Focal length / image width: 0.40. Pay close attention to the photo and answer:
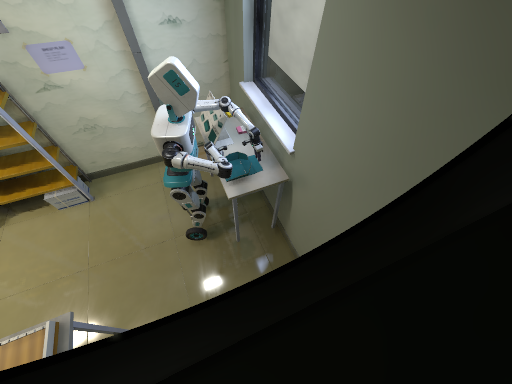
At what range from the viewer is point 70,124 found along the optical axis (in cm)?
211.6

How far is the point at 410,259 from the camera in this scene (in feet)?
0.367

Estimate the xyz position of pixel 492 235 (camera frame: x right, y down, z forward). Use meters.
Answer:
(0.132, 0.024, 0.121)

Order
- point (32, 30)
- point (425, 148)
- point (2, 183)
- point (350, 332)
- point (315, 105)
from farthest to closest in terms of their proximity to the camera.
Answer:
point (2, 183), point (32, 30), point (315, 105), point (425, 148), point (350, 332)

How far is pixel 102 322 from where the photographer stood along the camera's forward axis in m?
1.806

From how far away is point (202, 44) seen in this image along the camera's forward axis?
2.045m

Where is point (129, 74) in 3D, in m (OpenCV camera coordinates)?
(-1.160, -1.077, 1.995)

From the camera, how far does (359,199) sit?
1.053m

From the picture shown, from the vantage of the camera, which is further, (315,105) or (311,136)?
(311,136)

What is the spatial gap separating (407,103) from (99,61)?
7.509 ft

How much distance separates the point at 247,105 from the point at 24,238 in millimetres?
2622

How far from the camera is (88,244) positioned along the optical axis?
2.191m

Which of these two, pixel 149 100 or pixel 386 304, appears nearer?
pixel 386 304

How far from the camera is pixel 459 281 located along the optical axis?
10.6cm

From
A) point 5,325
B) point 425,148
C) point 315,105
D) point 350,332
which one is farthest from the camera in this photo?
point 5,325

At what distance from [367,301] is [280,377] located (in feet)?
0.162

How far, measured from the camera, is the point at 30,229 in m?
2.266

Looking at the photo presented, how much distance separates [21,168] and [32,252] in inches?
32.23

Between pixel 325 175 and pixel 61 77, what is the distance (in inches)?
89.52

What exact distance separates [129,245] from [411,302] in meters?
2.539

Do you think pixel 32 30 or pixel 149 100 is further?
pixel 149 100

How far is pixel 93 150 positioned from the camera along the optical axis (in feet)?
7.890

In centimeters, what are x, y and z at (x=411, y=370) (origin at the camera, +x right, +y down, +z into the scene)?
(6.1, 7.0, 8.6)
